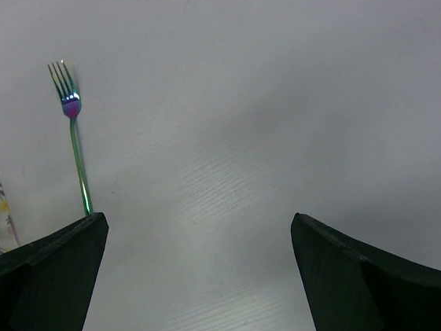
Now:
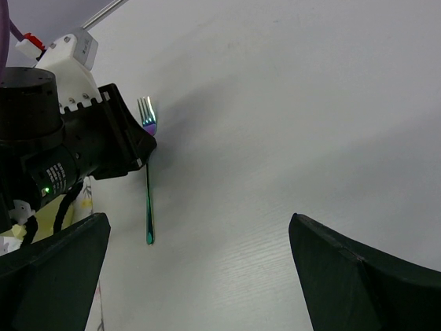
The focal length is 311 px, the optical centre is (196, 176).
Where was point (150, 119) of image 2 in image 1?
[71, 96]
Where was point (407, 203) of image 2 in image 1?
[383, 189]
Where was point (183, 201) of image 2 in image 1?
[130, 198]
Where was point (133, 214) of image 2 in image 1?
[66, 217]
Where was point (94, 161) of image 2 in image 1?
moved
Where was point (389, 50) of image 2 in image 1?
[359, 9]
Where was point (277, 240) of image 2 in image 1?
[248, 239]
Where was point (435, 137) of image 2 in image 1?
[408, 115]
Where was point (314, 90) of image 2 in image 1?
[276, 56]
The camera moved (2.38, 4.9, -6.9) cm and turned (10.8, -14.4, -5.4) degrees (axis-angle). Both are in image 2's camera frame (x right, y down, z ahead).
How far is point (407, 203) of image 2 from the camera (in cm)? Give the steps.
Match in image 1: (383, 189)
Lens distortion: small
With the camera's turn undone = (383, 189) rotated by (-10.8, 14.4, 5.4) degrees = (516, 286)
Parallax in x = 516 − 407 = 109 px
Pixels from centre = 516 − 196 = 320 px
Depth = (focal length × move right − pixels from centre × move ahead) ÷ parallax = (311 × 2.38 − 320 × (-6.9)) ÷ 109 = (740.18 − (-2208)) ÷ 109 = 2948.18 ÷ 109 = 27.0 cm
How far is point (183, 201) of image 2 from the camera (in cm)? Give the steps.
Match in image 1: (130, 198)
Lens distortion: small
With the camera's turn undone = (130, 198) rotated by (-10.8, 14.4, 5.4) degrees = (204, 255)
Parallax in y = 255 − 201 = 54 px
Pixels from centre = 255 − 176 = 79 px
Depth = (focal length × move down − pixels from centre × move ahead) ÷ parallax = (311 × 4.9 − 79 × (-6.9)) ÷ 54 = (1523.9 − (-545.1)) ÷ 54 = 2069 ÷ 54 = 38.3 cm
